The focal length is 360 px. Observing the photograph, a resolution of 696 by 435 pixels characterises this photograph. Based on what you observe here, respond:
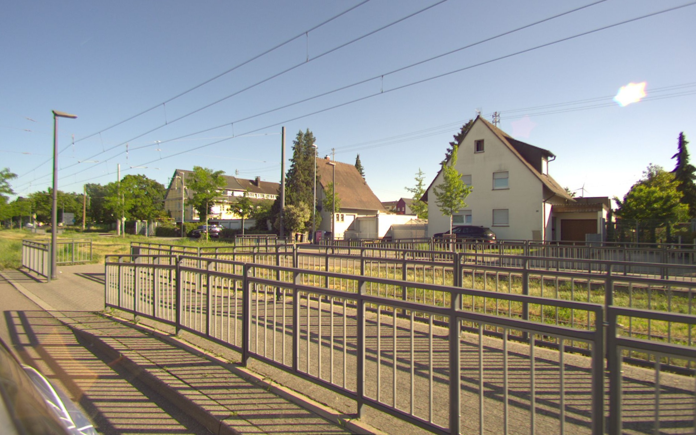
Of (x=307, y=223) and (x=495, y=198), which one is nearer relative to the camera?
(x=495, y=198)

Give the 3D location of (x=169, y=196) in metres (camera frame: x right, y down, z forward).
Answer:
(-33.17, -3.63, 69.44)

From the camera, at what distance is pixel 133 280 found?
9871 millimetres

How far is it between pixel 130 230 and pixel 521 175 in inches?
2526

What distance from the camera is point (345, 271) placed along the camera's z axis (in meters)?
11.7

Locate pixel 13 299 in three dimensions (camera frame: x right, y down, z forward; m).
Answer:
(-6.86, 1.69, 7.53)

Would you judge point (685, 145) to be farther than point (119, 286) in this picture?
Yes

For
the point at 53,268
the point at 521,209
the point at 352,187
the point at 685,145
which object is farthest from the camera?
the point at 685,145

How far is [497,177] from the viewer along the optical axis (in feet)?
88.4

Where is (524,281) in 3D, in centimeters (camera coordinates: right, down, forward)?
(484, 168, 964)

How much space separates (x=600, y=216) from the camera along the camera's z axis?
25.1 metres

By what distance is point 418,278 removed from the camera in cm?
1042

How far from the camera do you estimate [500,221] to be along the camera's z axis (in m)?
26.7

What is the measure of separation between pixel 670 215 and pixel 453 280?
26482 millimetres

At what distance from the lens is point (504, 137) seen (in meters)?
29.2

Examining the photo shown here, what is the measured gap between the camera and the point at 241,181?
256 feet

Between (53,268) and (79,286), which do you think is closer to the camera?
(79,286)

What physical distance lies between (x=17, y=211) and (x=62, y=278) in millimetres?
85769

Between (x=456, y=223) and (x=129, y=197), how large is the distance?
31.0 meters

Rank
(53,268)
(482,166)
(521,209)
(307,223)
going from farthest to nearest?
(307,223) > (482,166) > (521,209) > (53,268)

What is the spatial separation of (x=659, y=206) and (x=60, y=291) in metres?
36.6

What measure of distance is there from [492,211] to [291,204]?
18.5 metres

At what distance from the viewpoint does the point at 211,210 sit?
39597 mm
